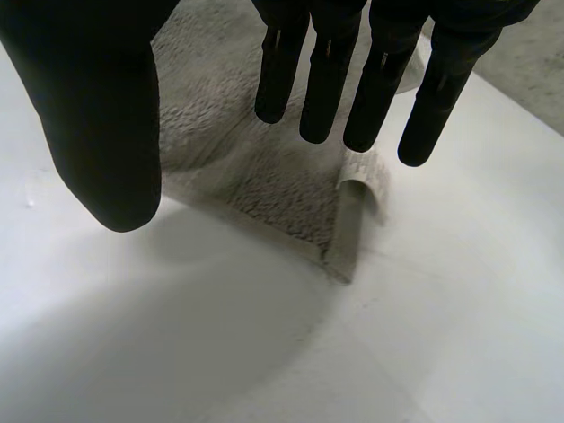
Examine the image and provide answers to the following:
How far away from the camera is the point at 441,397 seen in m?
0.146

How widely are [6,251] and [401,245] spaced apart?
17.9cm

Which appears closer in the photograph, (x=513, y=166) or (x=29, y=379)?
(x=29, y=379)

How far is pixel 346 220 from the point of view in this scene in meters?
0.187

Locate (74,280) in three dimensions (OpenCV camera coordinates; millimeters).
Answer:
(-75, 25, 126)

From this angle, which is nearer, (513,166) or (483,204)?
(483,204)

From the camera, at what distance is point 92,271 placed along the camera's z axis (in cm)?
13.0

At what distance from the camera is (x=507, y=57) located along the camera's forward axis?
0.522 metres

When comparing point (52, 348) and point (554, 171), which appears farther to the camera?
point (554, 171)

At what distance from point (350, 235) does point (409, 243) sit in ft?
0.131

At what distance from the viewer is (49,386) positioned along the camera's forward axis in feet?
0.349

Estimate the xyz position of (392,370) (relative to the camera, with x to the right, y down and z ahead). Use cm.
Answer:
(4.5, 6.5, 14.5)

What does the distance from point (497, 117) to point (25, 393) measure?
1.690 feet

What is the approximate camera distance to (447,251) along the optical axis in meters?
0.208

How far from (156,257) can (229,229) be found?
35 mm

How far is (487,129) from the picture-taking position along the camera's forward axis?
1.289ft

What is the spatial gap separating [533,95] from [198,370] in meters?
0.603

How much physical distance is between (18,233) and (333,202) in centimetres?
14.0

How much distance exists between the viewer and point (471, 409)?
0.148 meters

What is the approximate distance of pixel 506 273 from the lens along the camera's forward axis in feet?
0.717

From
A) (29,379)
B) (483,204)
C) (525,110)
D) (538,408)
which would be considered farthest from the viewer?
(525,110)

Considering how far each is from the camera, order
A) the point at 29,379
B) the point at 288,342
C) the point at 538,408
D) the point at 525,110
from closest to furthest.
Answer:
1. the point at 29,379
2. the point at 288,342
3. the point at 538,408
4. the point at 525,110

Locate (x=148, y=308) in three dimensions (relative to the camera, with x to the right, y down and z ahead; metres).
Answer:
(-0.049, 0.035, 0.128)
